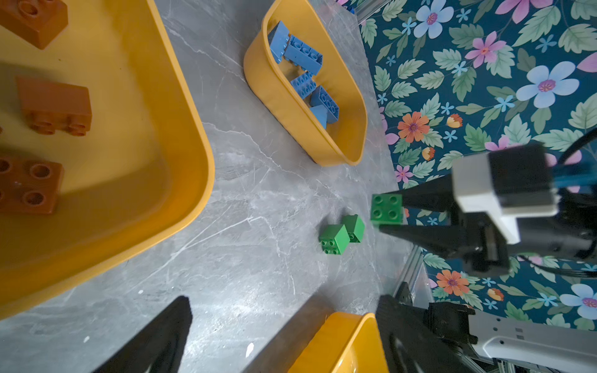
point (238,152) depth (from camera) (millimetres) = 269
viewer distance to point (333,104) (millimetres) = 406
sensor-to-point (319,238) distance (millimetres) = 357
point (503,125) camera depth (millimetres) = 525
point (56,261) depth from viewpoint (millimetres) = 141
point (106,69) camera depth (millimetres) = 180
